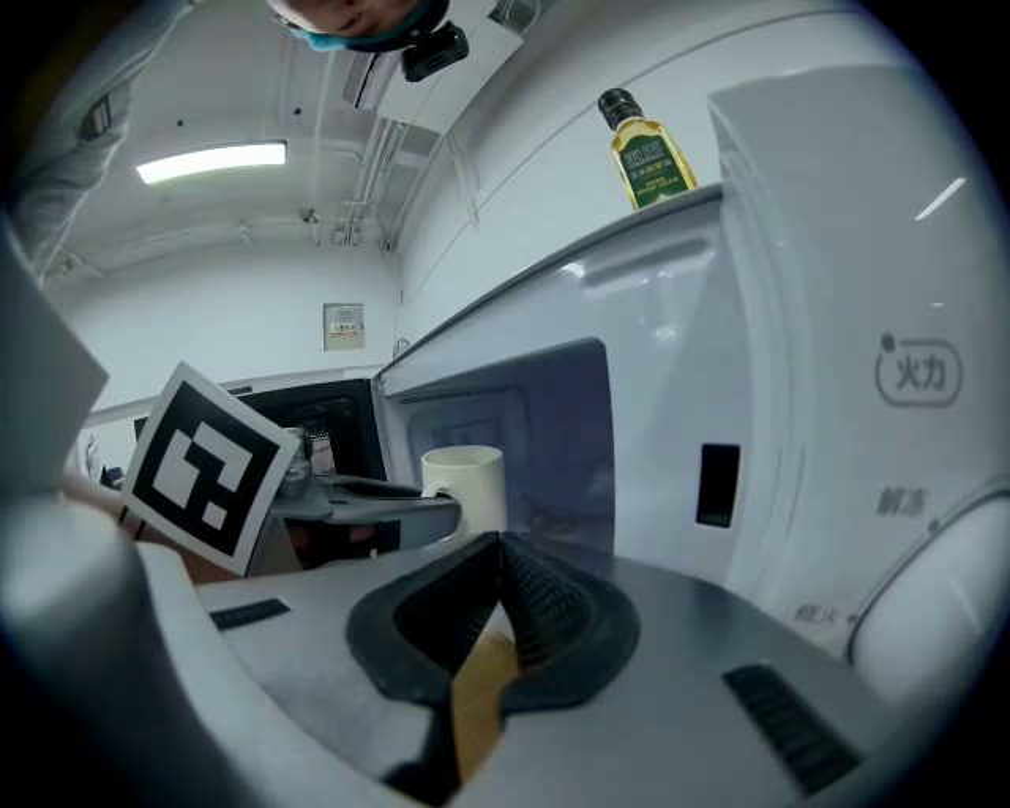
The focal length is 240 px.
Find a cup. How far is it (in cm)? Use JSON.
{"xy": [467, 472], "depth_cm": 18.8}
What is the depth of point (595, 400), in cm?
35.0
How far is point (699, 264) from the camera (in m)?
0.042
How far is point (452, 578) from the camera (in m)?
0.072
